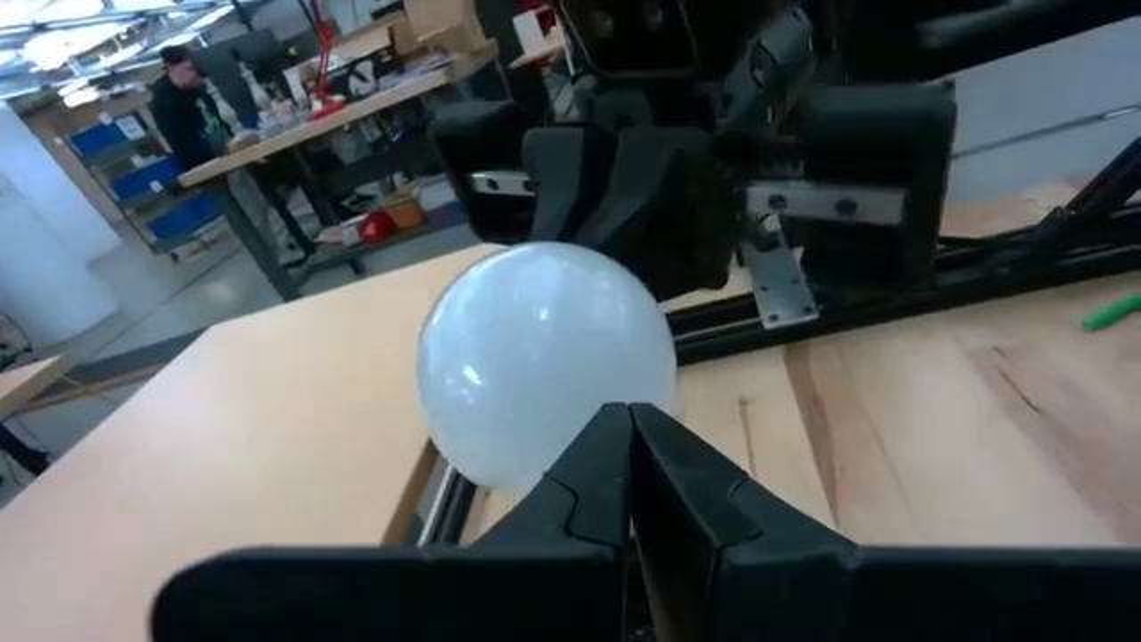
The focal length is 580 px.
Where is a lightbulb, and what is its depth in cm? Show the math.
Position in the image: (544, 336)
Edges: (426, 418), (648, 292)
Size in the image = sqrt((648 - 426)**2 + (418 - 292)**2) = 255 px
Actual size ~ 6.1 cm
Distance = focal length * actual size / size in the image = 580 * 6.1 / 255 = 13.9 cm
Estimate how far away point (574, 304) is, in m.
0.131
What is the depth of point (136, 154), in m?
4.932
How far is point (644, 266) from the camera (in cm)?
18.0
